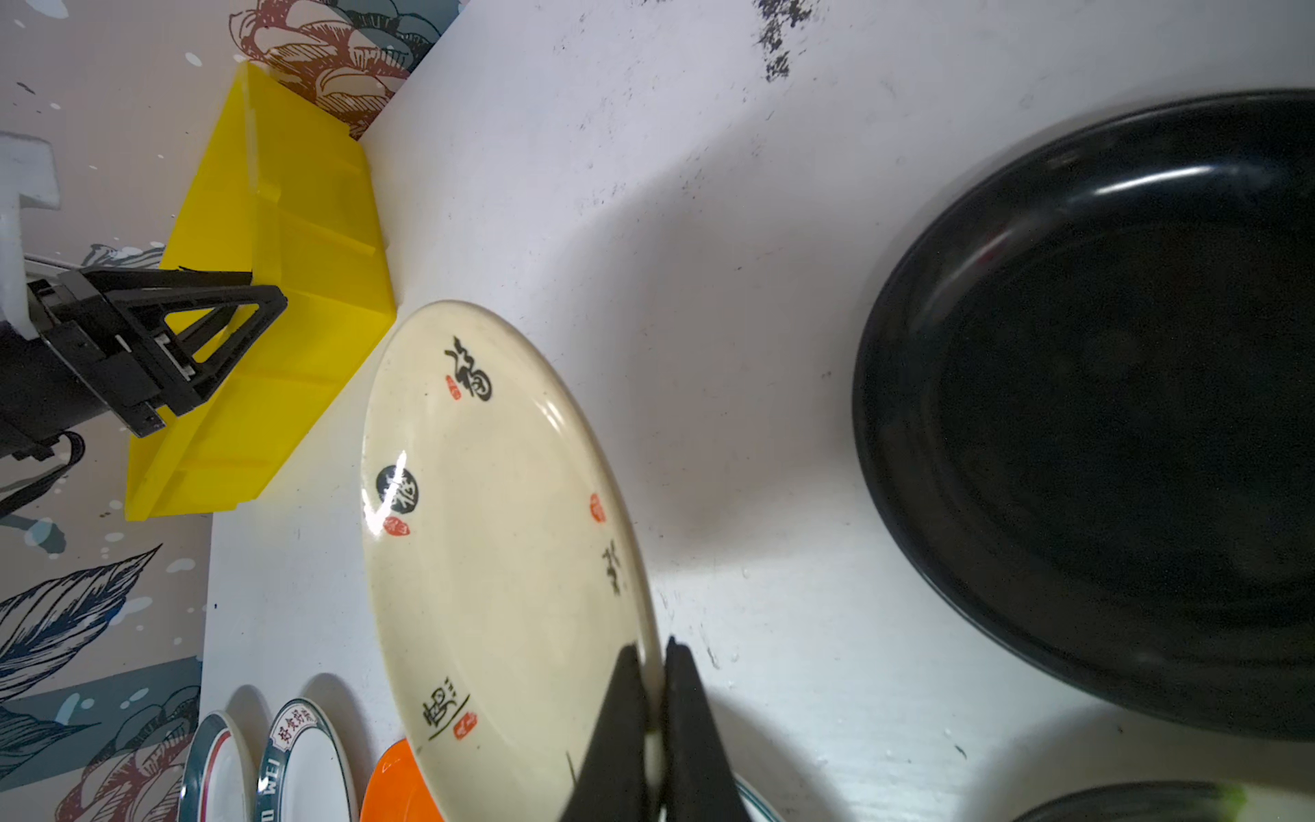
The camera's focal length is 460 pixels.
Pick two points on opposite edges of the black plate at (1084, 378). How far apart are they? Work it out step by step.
True size ≈ 14.6 cm
Edge pixels: (1084, 130), (1084, 688)
Size in pixels = 688 − 130 = 558 px
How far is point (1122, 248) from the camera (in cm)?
13.4
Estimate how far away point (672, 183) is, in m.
0.242
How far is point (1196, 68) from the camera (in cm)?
13.6
